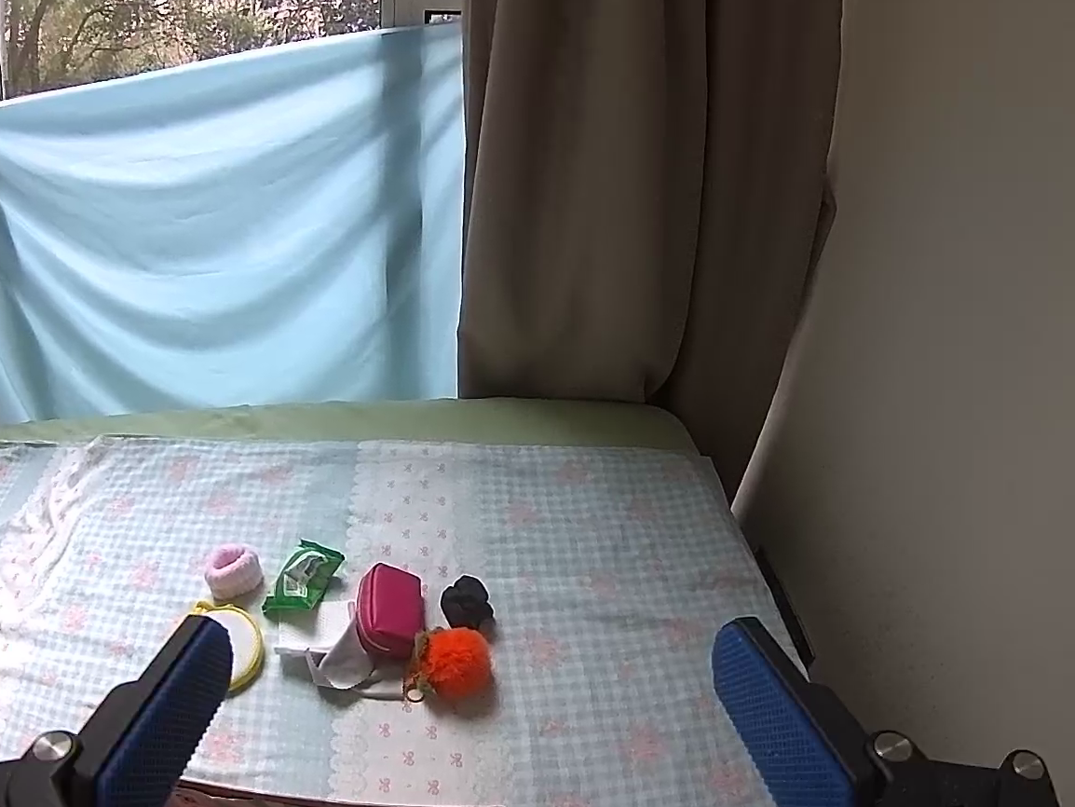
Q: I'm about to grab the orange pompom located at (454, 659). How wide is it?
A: It's about 7.6 cm across.
